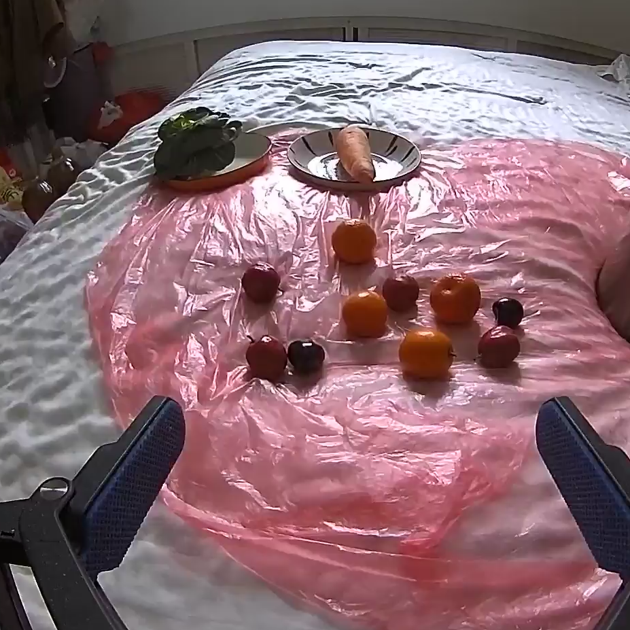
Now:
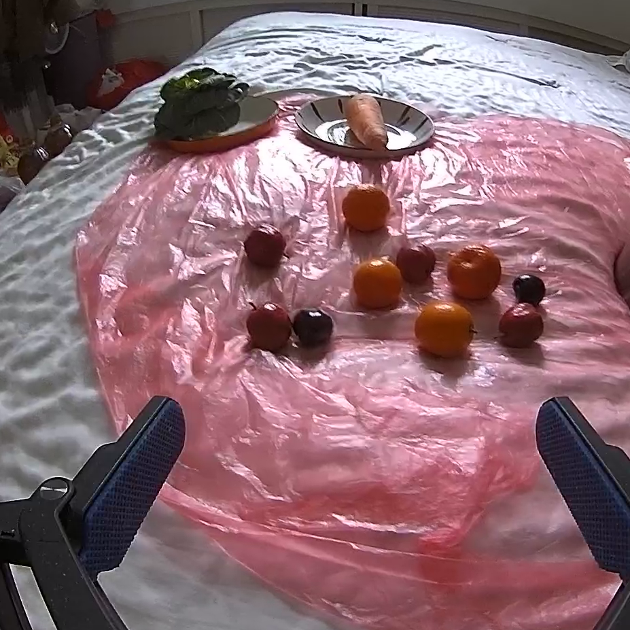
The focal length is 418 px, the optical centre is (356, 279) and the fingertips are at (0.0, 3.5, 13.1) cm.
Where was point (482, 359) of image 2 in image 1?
[462, 380]
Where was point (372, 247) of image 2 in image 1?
[361, 279]
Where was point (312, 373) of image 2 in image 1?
[305, 398]
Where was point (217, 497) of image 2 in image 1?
[223, 509]
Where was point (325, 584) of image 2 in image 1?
[318, 582]
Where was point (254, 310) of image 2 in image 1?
[252, 342]
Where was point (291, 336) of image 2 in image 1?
[287, 365]
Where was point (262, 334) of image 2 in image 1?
[260, 364]
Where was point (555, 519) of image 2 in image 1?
[528, 523]
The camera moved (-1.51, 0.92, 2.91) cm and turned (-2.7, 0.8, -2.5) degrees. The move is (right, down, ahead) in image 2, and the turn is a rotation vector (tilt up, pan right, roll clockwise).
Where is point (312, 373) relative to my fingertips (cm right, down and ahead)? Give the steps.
In image 1: (305, 398)
Lens distortion: small
With the camera's turn undone = (305, 398) rotated by (2.7, -0.8, 2.5) degrees = (295, 375)
Parallax in x = 295 - 312 = -17 px
Pixels from centre = 295 - 356 = -61 px
Depth = (focal length × move right - pixels from centre × move ahead) / parallax = (418 × (-1.51) - (-61) × 2.91) / (-17) = (-631.18 - (-177.51)) / (-17) = -453.67 / (-17) = 26.7 cm
Right of the camera = (x - centre x) × depth / focal length = (312 - 356) × 26.7 / 418 = -2.8 cm
Down from the camera = (y - centre y) × depth / focal length = (373 - 279) × 26.7 / 418 = 6.0 cm
Offset = (right, down, depth) - fingertips = (-2.8, 6.0, 26.7) - (0.0, 3.5, 13.1) = (-2.8, 2.5, 13.6) cm
If I closed now, would that point be between the fingertips? no
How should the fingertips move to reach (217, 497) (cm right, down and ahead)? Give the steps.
In image 1: (223, 509)
Lens distortion: too large to triangulate
Depth ≈ 19.0 cm
Right of the camera ≈ -7.3 cm
Down from the camera ≈ 11.5 cm
Offset = (right, down, depth) - fingertips = (-7.3, 11.5, 19.0) - (0.0, 3.5, 13.1) = (-7.3, 8.0, 5.9) cm
If I closed now, would that point be between the fingertips? no
